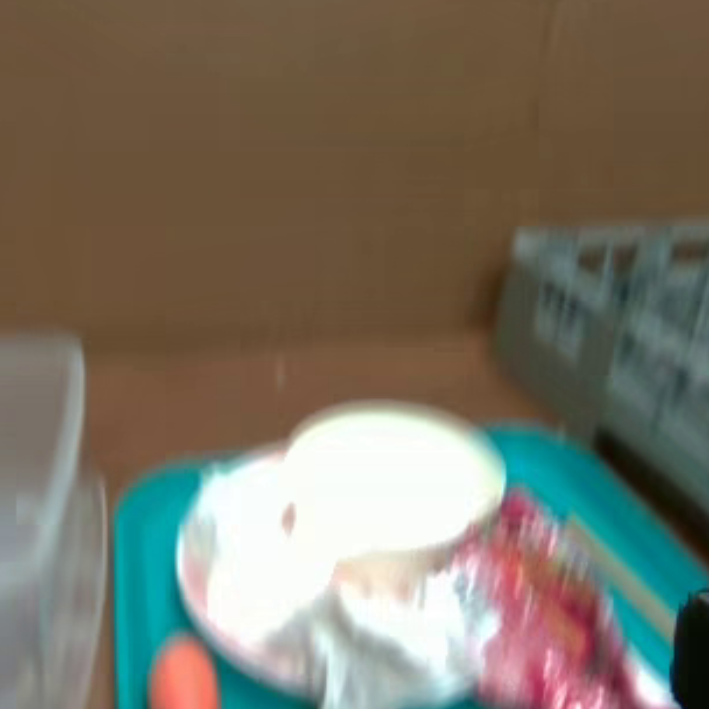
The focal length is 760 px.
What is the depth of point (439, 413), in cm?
57.6
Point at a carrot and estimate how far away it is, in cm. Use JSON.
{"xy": [183, 672], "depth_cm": 32.5}
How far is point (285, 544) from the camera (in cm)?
37.9
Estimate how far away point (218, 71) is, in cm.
56.5
